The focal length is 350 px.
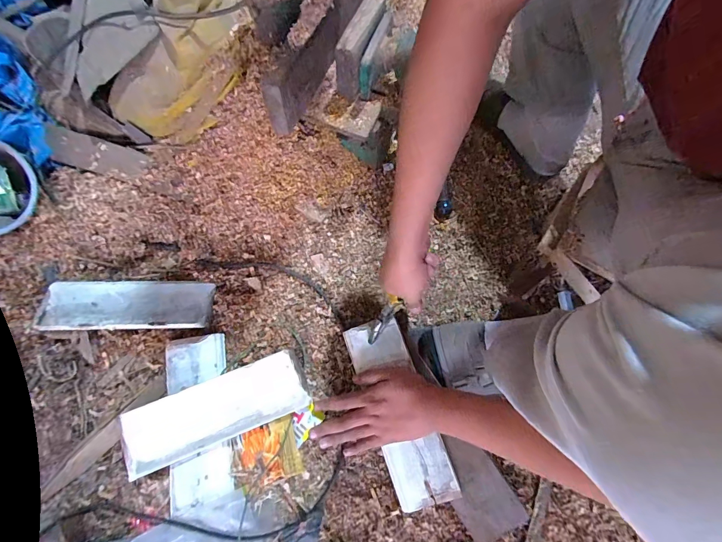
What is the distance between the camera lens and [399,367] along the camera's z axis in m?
0.530

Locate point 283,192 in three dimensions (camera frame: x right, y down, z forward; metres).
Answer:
(-0.135, -0.137, 0.608)

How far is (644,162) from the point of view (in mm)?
382

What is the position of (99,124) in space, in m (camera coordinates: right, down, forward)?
(-0.502, -0.281, 0.667)

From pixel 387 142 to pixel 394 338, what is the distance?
0.374 meters

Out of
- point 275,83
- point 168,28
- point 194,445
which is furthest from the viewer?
point 168,28

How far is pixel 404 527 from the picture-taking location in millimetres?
513

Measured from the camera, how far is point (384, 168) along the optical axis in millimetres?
652

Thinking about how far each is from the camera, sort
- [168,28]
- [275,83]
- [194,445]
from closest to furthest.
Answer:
[275,83] → [194,445] → [168,28]

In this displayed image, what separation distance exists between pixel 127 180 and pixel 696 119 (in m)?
0.782

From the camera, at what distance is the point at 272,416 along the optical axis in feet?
1.727

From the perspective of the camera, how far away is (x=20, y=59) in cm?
65.5

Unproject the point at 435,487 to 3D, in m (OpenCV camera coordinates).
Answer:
(0.107, 0.310, 0.498)

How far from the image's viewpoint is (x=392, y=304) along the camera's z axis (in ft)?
1.700

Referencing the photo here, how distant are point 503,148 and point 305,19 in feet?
1.449

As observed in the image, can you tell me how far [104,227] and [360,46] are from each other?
1.807 feet

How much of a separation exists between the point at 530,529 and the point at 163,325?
645 mm

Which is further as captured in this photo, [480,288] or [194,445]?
[480,288]

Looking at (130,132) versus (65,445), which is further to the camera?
(130,132)

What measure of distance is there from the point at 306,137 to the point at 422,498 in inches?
22.72

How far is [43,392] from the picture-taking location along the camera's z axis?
56.9 centimetres

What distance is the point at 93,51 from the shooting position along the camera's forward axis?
592mm
